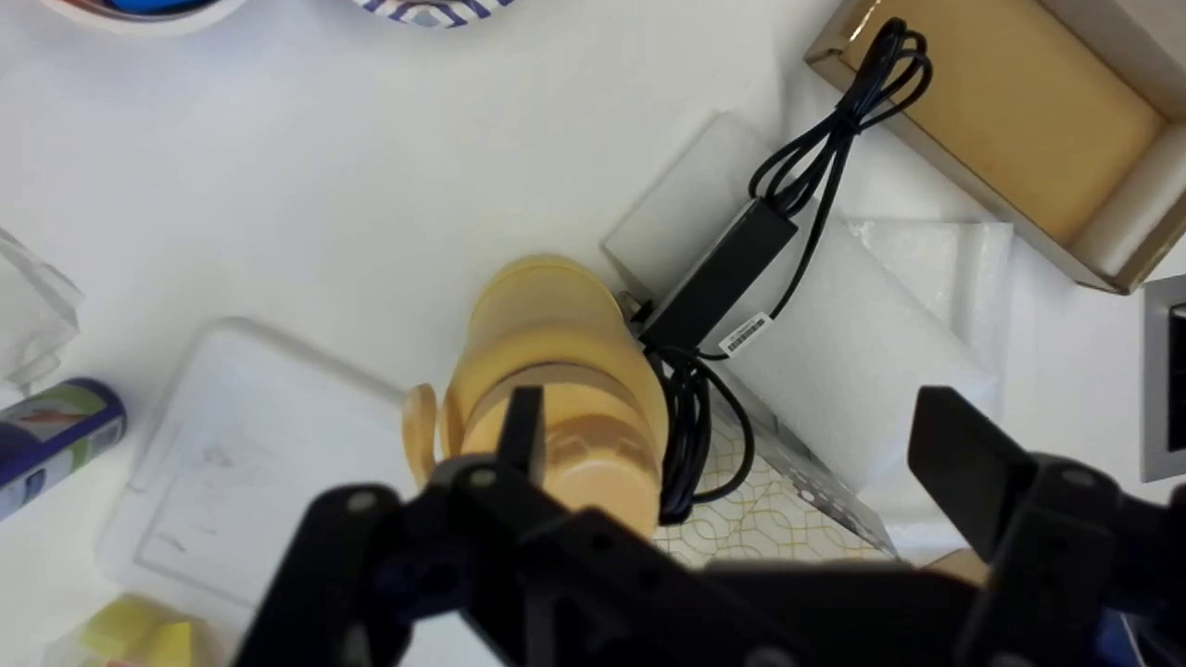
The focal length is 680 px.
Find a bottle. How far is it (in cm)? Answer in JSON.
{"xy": [63, 424], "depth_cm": 37.3}
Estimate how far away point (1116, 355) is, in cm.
49.8
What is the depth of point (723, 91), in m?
0.416
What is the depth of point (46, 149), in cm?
38.5
